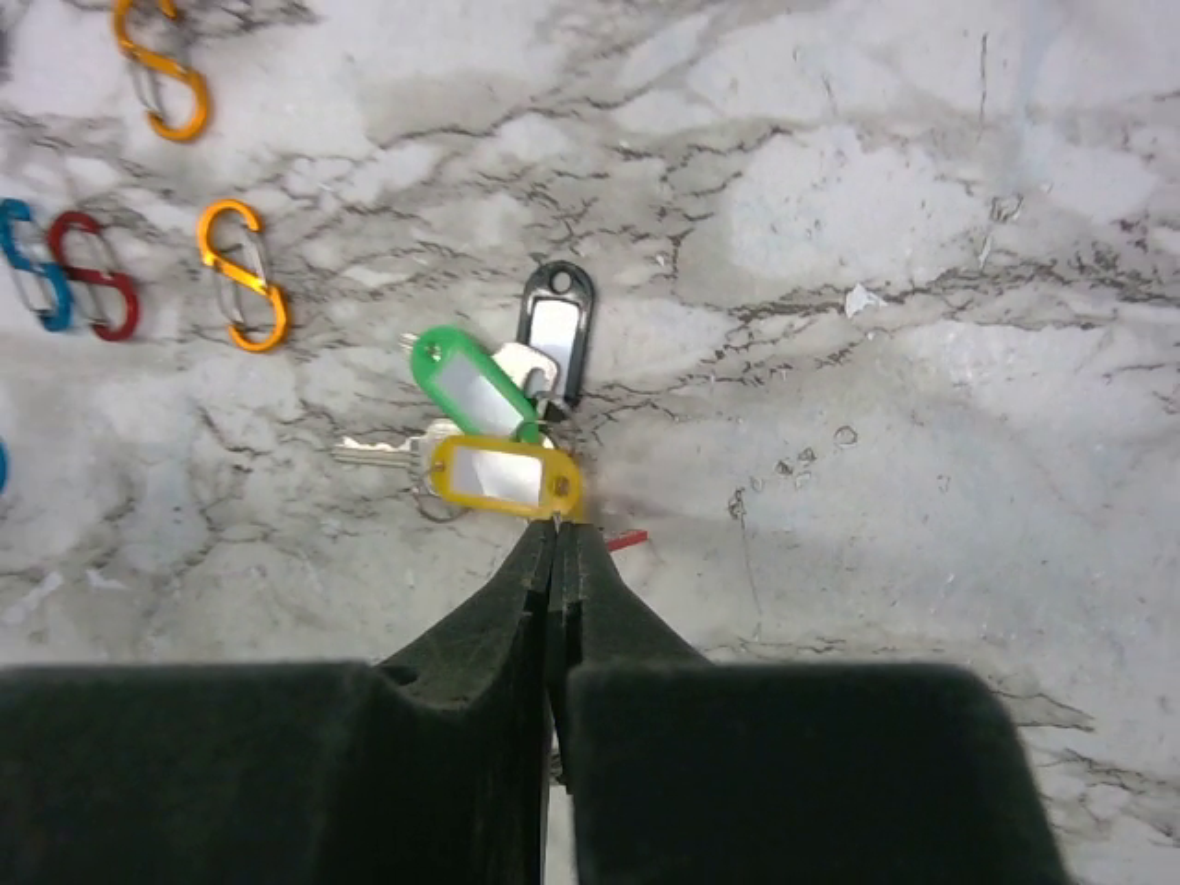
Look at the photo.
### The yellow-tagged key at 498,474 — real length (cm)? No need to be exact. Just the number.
5

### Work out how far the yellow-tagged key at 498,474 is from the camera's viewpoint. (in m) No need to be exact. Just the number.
0.22

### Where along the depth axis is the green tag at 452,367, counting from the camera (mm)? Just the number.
221

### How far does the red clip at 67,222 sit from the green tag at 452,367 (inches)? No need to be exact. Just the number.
6

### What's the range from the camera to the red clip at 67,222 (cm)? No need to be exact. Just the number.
25

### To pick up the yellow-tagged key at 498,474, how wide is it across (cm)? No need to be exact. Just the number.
2

